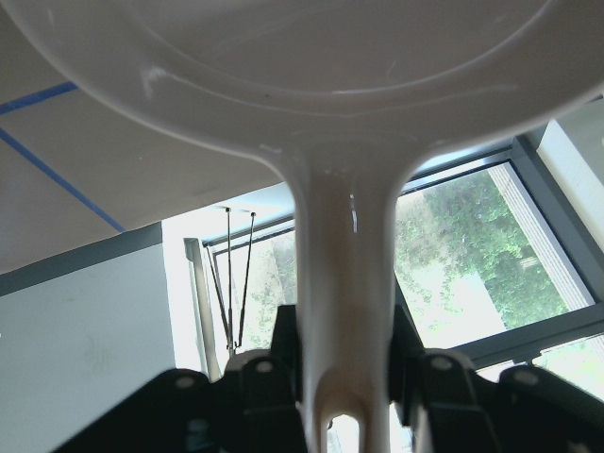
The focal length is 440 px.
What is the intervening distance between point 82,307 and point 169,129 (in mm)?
1304

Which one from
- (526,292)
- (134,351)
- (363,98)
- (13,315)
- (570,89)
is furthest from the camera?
(526,292)

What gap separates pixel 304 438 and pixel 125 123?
0.415m

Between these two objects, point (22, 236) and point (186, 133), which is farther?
point (22, 236)

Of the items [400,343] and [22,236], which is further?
[22,236]

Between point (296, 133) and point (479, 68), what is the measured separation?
2.75 inches

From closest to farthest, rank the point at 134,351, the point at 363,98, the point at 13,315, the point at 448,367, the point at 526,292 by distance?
the point at 448,367 → the point at 363,98 → the point at 134,351 → the point at 13,315 → the point at 526,292

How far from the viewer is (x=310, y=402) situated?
12.5cm

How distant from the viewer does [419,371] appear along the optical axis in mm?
101

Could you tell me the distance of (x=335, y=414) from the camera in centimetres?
12.3

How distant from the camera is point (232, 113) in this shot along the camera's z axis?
0.493ft

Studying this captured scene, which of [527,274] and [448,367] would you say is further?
[527,274]

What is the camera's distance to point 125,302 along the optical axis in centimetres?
123.3

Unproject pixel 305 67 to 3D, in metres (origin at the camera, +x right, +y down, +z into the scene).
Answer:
(-0.002, -0.058, 0.163)

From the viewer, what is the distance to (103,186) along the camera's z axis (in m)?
0.491

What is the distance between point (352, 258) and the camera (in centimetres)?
12.2

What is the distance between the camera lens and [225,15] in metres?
0.159

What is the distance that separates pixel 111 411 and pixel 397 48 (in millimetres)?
140

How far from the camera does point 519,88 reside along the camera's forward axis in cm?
13.9

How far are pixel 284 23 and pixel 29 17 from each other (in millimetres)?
80

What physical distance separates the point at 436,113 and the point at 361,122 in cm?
2.5

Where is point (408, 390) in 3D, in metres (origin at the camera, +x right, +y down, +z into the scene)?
(0.025, 0.043, 0.114)

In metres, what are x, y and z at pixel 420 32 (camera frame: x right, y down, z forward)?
(0.039, -0.067, 0.154)
